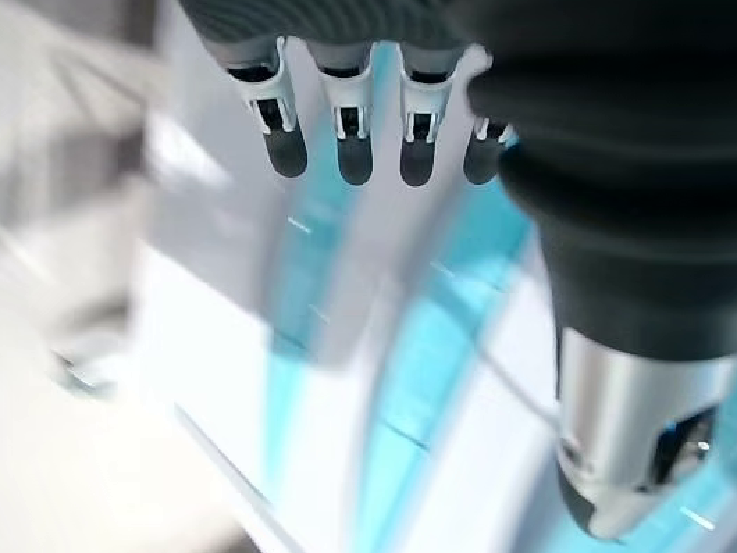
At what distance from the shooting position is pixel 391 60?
0.786ft

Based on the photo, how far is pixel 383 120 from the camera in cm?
24.4

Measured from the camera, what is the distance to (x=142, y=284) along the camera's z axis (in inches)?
19.20

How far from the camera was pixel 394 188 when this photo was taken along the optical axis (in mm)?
241

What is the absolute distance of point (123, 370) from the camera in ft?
1.751

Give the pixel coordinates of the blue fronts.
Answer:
[427,345]

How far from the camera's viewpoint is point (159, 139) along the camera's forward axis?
1.441 ft

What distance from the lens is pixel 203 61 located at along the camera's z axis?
37.9 centimetres

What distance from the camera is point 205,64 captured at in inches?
14.85
